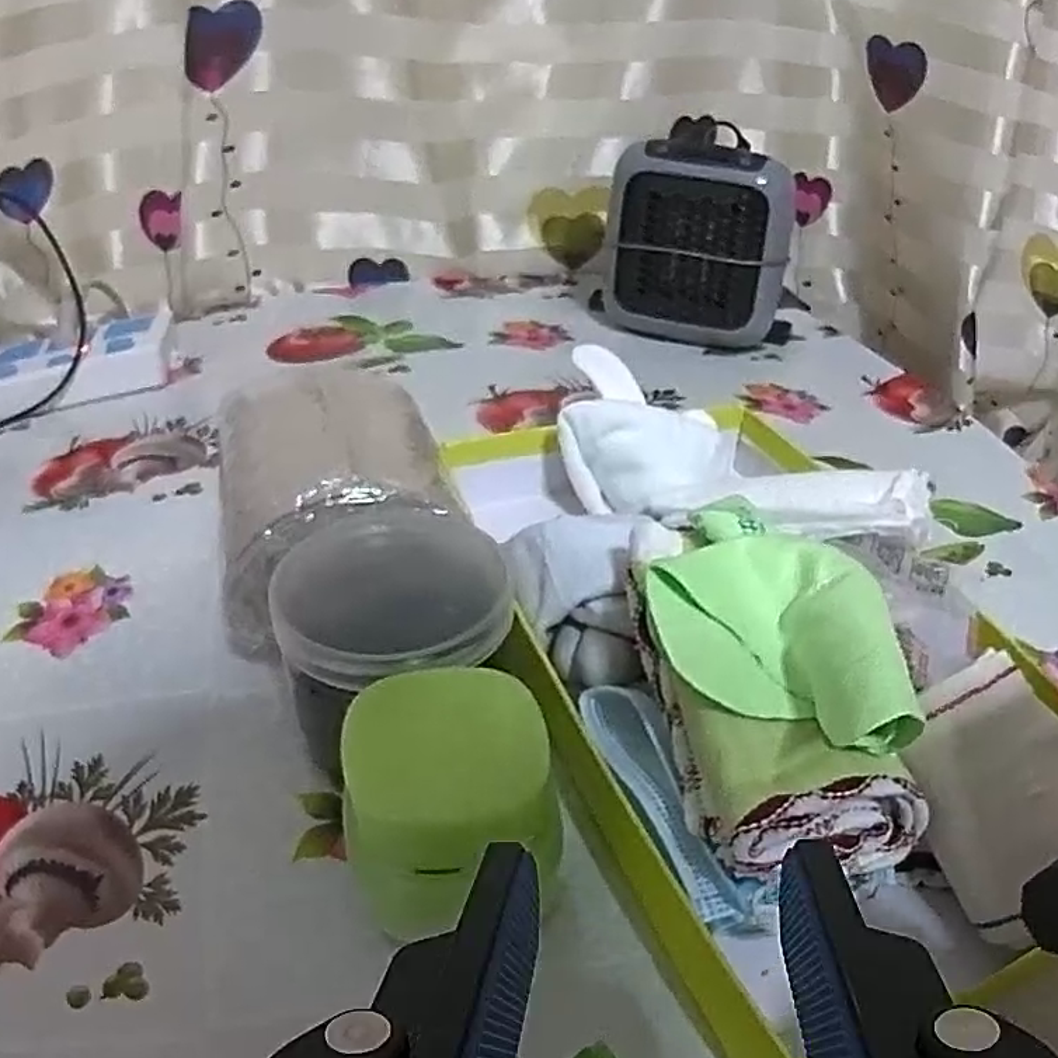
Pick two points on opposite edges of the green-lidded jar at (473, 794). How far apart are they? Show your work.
True size ≈ 4.7 cm
Edges: (343, 817), (555, 780)
Apparent size = √((555 - 343)² + (817 - 780)²) = 215 px
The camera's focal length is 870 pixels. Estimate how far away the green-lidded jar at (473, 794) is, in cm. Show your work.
Distance from the camera = focal length × true size / apparent size = 870 × 4.7 / 215 = 19.0 cm
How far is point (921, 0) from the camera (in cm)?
50.0
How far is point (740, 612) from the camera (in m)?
0.220
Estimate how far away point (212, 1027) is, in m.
0.183
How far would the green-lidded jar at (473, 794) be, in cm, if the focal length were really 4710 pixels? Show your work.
Distance from the camera = focal length × true size / apparent size = 4710 × 4.7 / 215 = 103.0 cm
